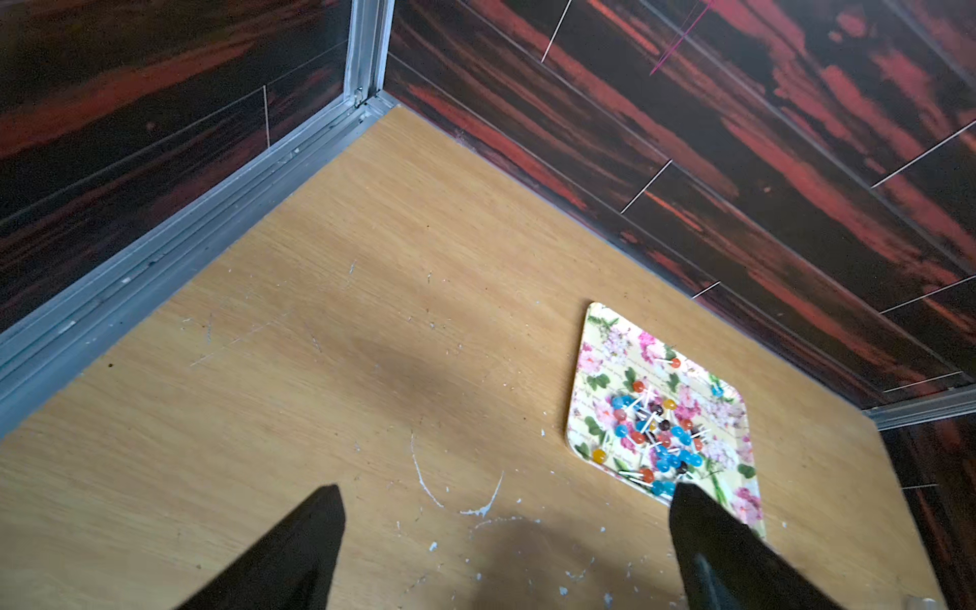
Ignoring left-right and up-down, how far ahead of the fingers along the gripper's axis is the flowered tray at x=638, y=384 (cm)? Answer in JSON. Answer: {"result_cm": 29.7}
Test item: indicate whether the flowered tray at x=638, y=384 is located left or right of the gripper. Answer in JSON. Answer: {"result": "right"}
